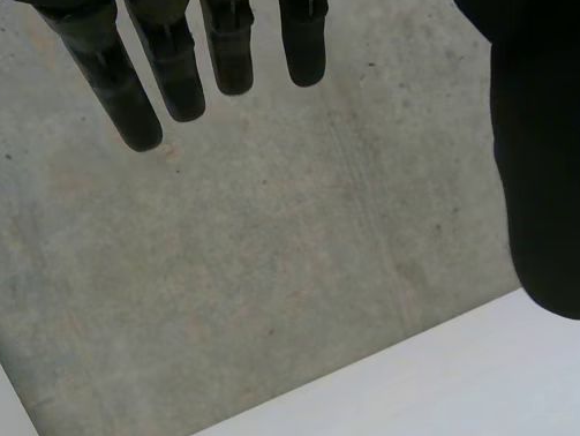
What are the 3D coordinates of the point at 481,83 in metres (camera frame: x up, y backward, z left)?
(0.213, -0.710, -0.304)

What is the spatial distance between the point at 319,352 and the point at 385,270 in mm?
166

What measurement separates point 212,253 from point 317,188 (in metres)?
0.18

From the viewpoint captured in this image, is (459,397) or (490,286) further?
(490,286)

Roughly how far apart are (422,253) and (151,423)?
19.48 inches

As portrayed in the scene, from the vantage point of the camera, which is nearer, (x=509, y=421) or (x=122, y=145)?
(x=509, y=421)

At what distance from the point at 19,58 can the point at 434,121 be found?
58.9 centimetres

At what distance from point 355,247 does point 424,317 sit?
0.17m

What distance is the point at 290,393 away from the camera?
2.279 ft

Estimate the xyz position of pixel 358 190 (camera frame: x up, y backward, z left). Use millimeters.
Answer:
(41, -694, -105)

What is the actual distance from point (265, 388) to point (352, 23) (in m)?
0.57

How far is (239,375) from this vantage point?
2.269ft

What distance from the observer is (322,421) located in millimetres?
609

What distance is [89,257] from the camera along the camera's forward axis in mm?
651

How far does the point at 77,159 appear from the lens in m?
0.64

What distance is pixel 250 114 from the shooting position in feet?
2.18

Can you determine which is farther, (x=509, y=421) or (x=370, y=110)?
(x=370, y=110)

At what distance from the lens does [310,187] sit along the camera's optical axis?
68.5cm

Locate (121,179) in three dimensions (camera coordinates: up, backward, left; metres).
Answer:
(0.053, -0.648, 0.234)

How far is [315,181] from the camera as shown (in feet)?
2.25

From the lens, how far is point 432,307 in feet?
2.38
